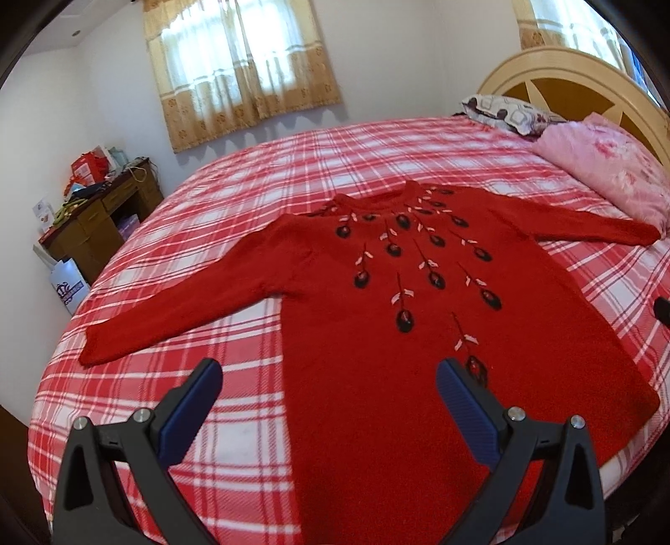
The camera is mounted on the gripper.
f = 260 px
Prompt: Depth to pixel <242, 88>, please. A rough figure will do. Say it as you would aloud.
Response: one hundred forty-eight centimetres

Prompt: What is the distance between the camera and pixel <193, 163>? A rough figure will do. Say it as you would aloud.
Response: one hundred ninety centimetres

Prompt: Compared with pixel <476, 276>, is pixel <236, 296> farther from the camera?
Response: yes

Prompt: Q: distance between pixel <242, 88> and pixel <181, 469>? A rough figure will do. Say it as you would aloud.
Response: two hundred twenty-two centimetres

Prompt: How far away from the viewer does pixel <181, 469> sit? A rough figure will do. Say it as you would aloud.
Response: seventeen centimetres

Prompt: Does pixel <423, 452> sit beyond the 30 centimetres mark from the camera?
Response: no

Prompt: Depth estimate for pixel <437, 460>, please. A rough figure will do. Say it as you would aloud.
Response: fourteen centimetres

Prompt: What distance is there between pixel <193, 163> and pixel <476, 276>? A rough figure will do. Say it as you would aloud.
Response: two hundred forty-one centimetres

